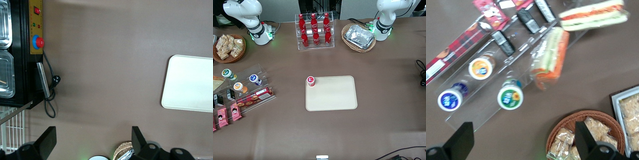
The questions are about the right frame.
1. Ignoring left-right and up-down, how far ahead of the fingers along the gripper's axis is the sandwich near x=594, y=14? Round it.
about 25 centimetres
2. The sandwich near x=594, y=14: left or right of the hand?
right
